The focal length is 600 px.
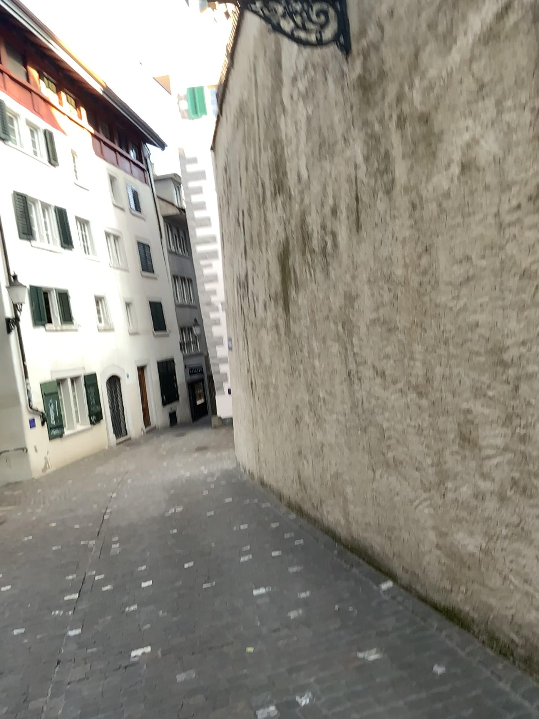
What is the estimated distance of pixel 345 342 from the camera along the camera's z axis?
445 cm

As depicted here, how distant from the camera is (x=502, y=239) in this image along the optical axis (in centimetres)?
225

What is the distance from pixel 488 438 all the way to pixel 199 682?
1845 millimetres

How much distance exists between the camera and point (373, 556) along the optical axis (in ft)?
13.9

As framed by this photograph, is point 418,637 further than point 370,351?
No

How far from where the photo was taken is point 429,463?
3.17m

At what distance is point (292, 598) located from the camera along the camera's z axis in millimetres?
3898

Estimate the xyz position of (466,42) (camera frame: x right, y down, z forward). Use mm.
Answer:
(786, -1229, 2365)

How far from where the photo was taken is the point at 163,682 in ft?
9.98

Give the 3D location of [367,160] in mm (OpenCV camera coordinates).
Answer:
(600, -1154, 3588)

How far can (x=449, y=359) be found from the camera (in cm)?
279

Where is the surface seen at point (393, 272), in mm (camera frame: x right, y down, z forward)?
(699, -444, 3336)

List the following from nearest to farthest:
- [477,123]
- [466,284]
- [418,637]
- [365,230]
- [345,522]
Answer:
[477,123] < [466,284] < [418,637] < [365,230] < [345,522]

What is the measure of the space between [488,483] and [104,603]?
3242 mm

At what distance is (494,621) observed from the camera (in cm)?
263

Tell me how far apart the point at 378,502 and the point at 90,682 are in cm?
205

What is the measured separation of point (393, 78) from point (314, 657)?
2.98m

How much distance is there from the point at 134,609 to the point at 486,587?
262 centimetres

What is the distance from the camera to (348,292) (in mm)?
4258

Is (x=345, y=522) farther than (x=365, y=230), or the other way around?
(x=345, y=522)

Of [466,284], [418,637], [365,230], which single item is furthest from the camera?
[365,230]

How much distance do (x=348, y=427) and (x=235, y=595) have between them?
1.45 metres
